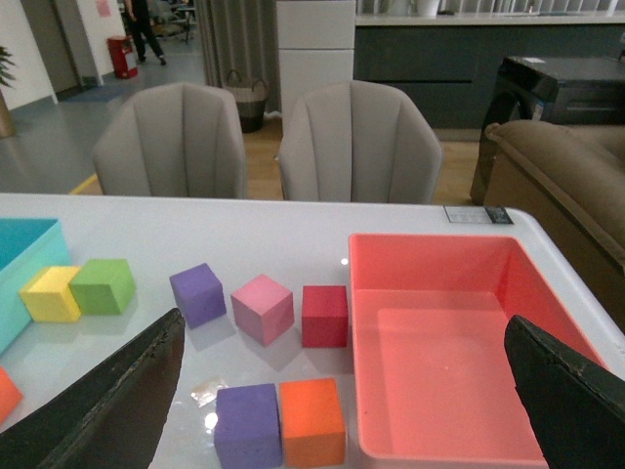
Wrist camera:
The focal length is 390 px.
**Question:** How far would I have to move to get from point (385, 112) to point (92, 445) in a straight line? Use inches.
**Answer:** Point (385, 112) and point (92, 445) are 41.6in apart.

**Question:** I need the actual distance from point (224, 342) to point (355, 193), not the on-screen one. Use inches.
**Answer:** distance from point (224, 342) to point (355, 193) is roughly 25.8in

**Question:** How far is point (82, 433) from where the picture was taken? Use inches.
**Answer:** Point (82, 433) appears at a camera distance of 2.5in.

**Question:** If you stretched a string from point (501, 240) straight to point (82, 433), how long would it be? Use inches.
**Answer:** The vector from point (501, 240) to point (82, 433) has a length of 23.7in.

